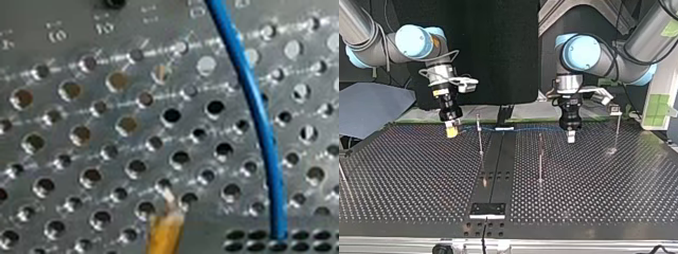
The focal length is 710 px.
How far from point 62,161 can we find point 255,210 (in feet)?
0.296

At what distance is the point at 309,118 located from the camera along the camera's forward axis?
1.054 ft

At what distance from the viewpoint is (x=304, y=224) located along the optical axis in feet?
0.426

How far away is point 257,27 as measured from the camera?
31.4 cm

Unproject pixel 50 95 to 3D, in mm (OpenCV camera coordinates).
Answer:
(-50, -14, 320)

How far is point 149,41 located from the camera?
316 millimetres

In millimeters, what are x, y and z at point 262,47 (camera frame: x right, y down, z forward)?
(41, -35, 316)

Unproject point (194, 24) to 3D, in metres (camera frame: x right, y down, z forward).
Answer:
(0.011, -0.045, 0.314)

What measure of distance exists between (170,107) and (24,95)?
0.062 m

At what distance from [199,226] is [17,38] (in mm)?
202

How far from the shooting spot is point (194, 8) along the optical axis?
312 millimetres

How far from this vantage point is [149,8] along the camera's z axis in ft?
1.027

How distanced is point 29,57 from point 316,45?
4.90 inches

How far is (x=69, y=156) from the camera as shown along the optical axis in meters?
0.325

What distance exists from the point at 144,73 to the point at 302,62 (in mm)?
71

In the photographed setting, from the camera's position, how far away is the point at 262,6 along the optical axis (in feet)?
1.026

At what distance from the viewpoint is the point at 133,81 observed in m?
0.318

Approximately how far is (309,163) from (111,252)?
0.100 meters
